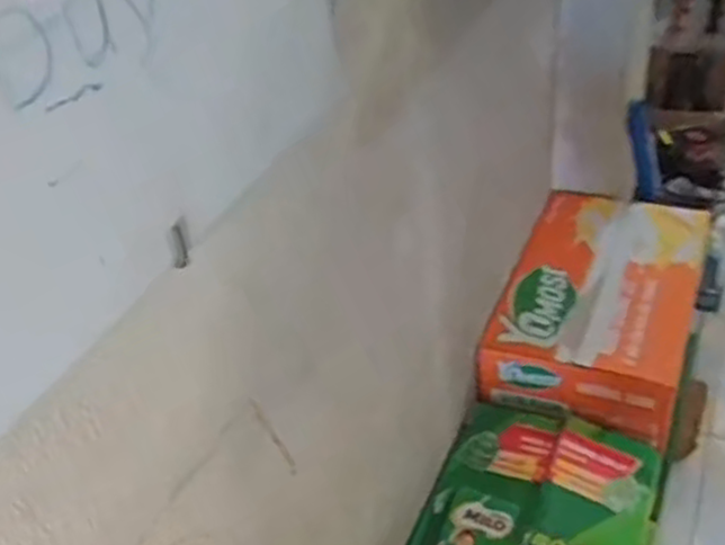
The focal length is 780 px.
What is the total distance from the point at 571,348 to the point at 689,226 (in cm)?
30.9

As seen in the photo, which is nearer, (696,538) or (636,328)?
(636,328)

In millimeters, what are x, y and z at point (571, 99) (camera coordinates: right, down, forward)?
(334, -277, 1247)

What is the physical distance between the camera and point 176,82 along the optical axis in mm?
371

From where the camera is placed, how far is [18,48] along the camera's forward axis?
0.287 m

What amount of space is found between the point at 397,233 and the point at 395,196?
42 mm

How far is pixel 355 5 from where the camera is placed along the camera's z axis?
575mm

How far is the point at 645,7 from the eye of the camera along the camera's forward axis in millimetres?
1192

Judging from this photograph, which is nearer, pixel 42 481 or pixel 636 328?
pixel 42 481

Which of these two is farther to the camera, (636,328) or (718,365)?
(718,365)

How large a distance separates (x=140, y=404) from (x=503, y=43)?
74.9 cm

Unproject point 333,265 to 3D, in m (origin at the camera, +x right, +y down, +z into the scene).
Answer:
(-0.022, -0.006, 0.600)

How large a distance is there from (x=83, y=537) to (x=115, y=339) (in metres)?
0.122

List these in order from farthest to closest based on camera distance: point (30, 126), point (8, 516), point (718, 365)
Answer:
1. point (718, 365)
2. point (8, 516)
3. point (30, 126)

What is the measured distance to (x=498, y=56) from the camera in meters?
0.997

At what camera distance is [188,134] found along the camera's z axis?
15.25 inches

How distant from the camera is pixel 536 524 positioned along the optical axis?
3.157ft

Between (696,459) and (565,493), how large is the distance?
76.9 cm

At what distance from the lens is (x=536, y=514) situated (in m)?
0.970

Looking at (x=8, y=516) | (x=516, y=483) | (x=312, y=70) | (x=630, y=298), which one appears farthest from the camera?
(x=630, y=298)

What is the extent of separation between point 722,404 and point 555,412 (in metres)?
0.933

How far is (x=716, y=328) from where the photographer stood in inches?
70.13

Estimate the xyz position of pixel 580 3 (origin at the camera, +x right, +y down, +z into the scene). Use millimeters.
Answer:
(320, -394, 1141)
